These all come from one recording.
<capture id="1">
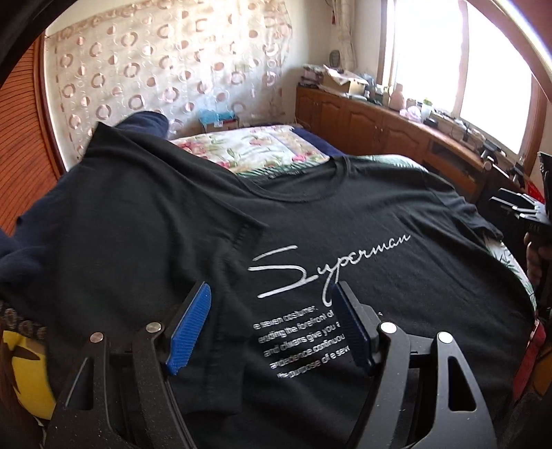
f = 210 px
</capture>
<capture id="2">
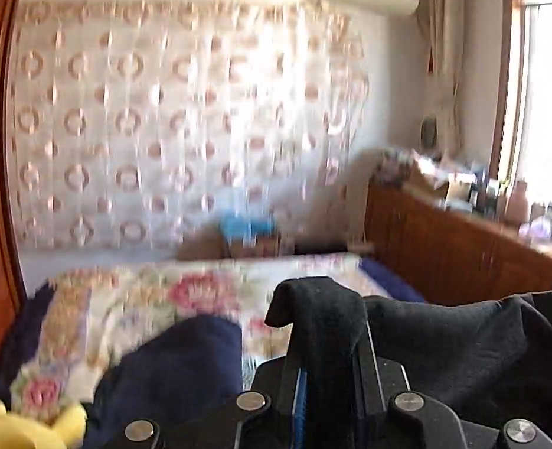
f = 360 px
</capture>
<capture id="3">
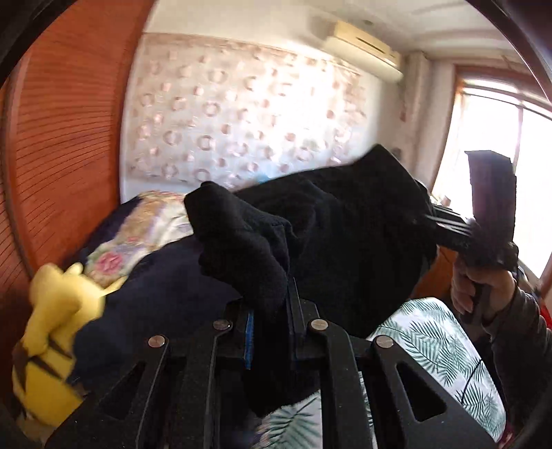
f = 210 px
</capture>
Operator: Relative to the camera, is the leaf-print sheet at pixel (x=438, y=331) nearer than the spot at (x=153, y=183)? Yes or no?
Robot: Yes.
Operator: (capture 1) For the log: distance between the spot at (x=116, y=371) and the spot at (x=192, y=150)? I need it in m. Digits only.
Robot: 1.135
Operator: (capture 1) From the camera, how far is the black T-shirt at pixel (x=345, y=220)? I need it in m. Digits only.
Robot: 0.231
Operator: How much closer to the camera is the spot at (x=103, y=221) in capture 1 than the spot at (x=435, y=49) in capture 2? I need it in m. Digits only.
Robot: 1.906
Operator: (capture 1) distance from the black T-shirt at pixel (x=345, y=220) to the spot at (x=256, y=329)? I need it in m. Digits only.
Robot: 0.154
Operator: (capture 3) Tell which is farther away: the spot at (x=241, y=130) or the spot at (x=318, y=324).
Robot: spot at (x=241, y=130)
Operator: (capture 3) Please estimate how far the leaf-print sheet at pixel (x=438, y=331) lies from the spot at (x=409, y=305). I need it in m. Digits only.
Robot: 0.102
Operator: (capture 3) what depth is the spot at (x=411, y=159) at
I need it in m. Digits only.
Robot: 1.687
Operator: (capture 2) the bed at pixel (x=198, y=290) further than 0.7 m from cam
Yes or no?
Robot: Yes.
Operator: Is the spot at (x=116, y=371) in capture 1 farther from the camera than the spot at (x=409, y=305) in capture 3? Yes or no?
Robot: No.
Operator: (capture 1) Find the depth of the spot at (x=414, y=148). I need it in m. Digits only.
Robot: 1.017
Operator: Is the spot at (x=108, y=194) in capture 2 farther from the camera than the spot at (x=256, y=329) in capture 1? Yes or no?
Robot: Yes.
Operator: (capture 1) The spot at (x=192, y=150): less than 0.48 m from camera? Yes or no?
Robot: No.
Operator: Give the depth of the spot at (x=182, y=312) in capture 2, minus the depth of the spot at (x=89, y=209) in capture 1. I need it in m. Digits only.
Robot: 1.060
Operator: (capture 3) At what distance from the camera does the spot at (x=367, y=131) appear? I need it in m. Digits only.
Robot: 1.840
